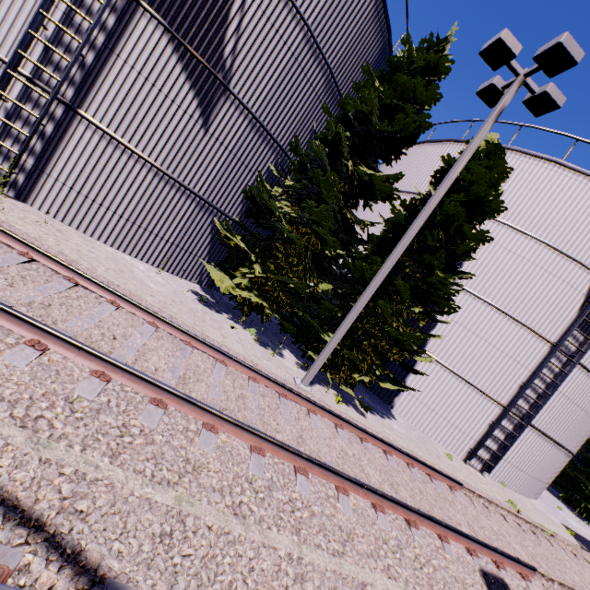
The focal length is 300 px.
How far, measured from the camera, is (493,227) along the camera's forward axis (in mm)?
12305

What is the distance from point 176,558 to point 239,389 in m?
3.18

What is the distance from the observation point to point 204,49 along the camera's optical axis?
8.12 metres

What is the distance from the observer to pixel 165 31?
7.68m

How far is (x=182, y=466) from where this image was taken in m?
3.37

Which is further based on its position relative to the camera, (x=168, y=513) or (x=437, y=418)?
(x=437, y=418)

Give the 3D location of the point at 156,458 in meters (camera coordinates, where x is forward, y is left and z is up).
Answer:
(3.27, 1.54, -1.81)

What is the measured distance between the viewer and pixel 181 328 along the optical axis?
5.87m

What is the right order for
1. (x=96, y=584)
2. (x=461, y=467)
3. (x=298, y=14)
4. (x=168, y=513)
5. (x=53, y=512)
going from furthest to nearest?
(x=461, y=467) > (x=298, y=14) > (x=168, y=513) > (x=53, y=512) > (x=96, y=584)

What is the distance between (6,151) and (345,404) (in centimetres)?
1147

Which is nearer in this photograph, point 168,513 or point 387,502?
point 168,513

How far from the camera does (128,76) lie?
771 centimetres

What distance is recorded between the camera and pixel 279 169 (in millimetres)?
11078

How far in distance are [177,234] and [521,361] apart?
45.5 feet

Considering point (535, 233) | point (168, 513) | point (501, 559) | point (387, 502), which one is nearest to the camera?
point (168, 513)

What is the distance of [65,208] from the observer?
8.16 metres

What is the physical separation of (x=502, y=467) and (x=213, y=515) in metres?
14.0

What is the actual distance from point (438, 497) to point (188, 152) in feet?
37.2

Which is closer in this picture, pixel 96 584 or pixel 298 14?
pixel 96 584

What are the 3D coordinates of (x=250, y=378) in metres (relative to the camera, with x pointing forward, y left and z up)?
(6.18, 0.94, -1.75)

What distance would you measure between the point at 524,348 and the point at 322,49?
13259 millimetres

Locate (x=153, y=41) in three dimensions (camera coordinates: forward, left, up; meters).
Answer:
(7.65, 3.67, 6.58)

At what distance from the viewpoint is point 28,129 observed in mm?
7441
